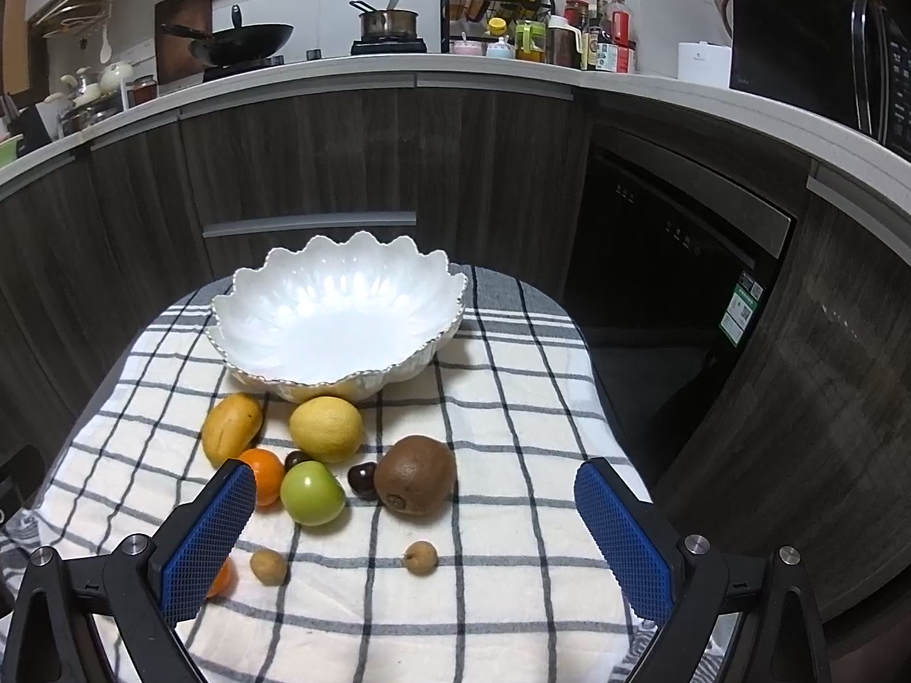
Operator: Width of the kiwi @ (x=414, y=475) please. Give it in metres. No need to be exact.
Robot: 0.06 m.
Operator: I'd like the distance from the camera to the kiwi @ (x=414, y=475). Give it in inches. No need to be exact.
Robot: 10 in.
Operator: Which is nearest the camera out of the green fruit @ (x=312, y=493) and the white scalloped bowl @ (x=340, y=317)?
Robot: The green fruit.
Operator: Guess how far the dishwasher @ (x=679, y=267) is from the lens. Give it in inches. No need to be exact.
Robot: 18 in.
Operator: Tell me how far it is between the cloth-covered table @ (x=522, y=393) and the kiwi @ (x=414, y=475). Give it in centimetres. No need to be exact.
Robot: 17 cm.
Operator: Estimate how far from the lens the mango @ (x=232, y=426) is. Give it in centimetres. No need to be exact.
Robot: 31 cm.
